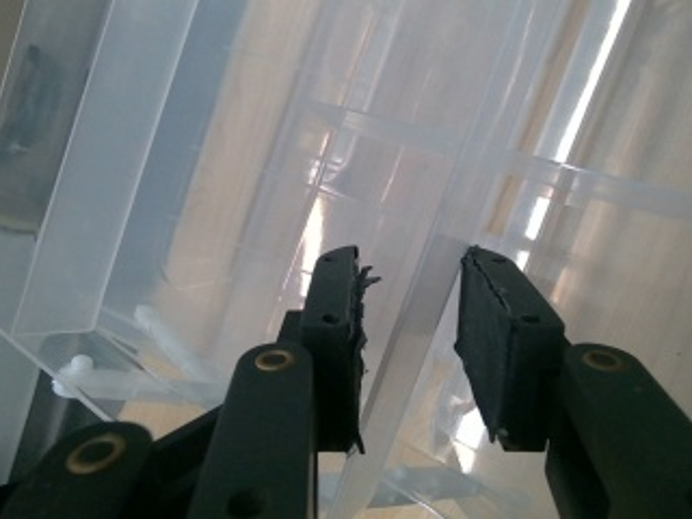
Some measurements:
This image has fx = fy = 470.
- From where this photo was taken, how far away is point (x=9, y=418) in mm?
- approximately 1287 mm
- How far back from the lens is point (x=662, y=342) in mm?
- approximately 227 mm
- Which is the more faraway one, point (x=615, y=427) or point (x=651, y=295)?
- point (x=651, y=295)
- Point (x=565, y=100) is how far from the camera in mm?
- approximately 257 mm
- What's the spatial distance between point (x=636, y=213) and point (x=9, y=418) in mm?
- approximately 1556 mm
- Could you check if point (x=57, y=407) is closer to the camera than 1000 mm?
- no
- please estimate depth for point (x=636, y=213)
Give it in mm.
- approximately 239 mm
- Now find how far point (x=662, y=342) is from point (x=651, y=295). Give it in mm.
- approximately 24 mm
